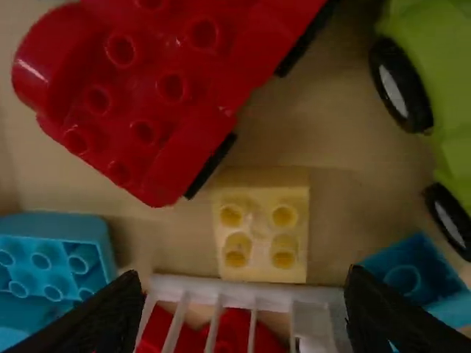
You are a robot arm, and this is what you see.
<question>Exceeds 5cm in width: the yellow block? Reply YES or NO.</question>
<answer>NO</answer>
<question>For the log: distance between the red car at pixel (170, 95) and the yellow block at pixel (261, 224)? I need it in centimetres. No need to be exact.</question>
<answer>5cm</answer>
